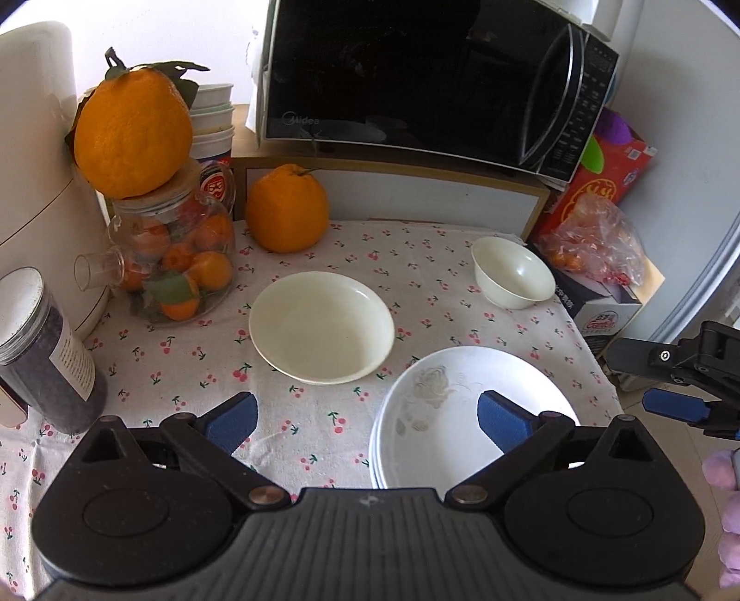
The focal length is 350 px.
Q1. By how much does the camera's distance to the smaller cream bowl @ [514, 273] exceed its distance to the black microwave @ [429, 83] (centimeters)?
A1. 10.8 cm

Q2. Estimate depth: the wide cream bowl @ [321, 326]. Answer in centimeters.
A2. 31.2 cm

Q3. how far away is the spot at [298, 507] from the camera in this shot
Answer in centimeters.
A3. 5.5 cm

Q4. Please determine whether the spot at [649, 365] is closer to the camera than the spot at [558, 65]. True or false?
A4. True

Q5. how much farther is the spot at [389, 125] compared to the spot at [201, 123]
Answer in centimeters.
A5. 7.3 cm

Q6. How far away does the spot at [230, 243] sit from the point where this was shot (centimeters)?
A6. 31.2 cm

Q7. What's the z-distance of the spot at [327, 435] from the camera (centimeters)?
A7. 25.1 cm

